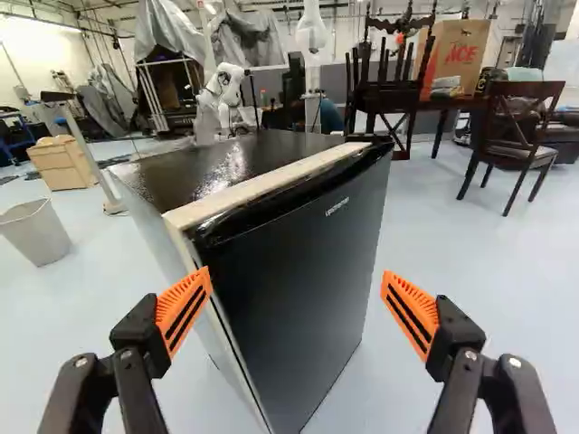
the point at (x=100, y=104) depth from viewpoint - 583cm
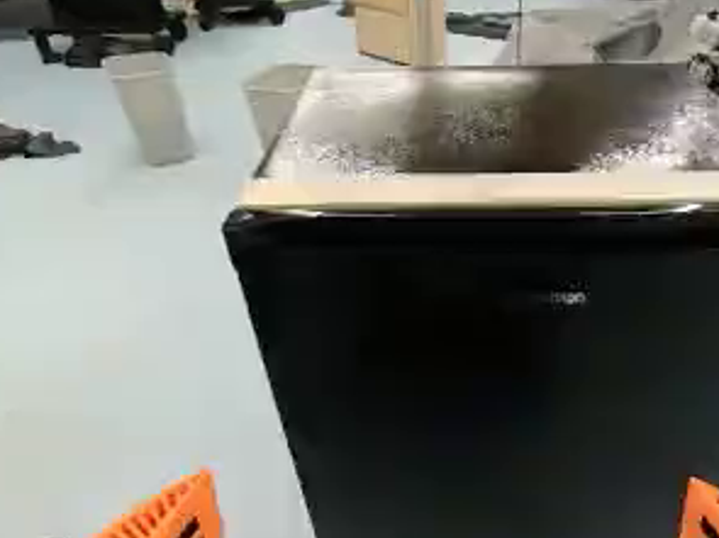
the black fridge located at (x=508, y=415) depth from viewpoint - 52cm
